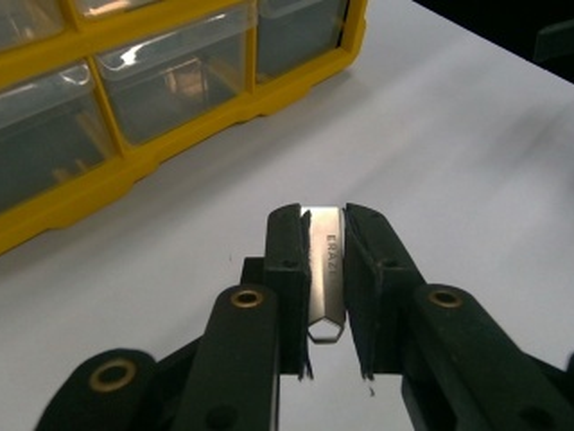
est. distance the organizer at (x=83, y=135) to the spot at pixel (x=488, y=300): 292 millimetres.
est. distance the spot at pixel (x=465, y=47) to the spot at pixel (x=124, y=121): 400 millimetres.
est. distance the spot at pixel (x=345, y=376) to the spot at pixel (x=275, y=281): 180 millimetres.
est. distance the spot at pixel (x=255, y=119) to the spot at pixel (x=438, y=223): 180 millimetres.
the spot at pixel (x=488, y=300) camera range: 269 millimetres.
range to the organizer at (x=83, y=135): 247 millimetres.
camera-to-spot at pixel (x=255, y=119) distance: 351 millimetres.
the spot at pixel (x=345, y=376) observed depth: 231 millimetres.
